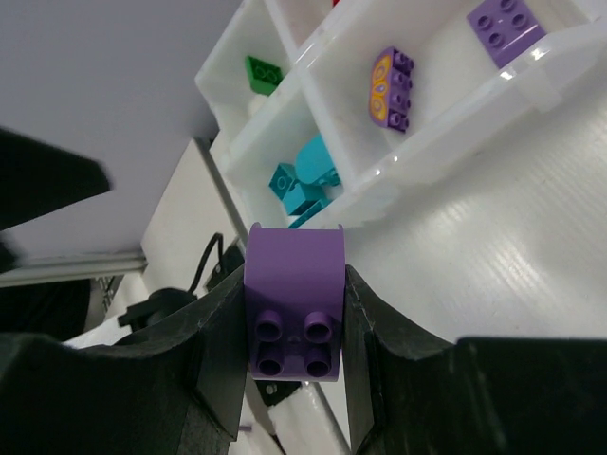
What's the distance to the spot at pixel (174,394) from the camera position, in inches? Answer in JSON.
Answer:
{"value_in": 2.4}
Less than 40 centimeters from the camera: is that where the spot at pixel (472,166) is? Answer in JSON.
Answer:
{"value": true}
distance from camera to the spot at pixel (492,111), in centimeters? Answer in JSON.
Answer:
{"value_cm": 21.6}
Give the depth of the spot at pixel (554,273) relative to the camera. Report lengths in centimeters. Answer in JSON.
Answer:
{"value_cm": 24.5}
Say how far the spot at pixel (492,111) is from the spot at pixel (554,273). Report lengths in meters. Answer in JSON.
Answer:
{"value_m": 0.117}
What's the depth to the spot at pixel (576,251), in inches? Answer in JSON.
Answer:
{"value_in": 9.3}
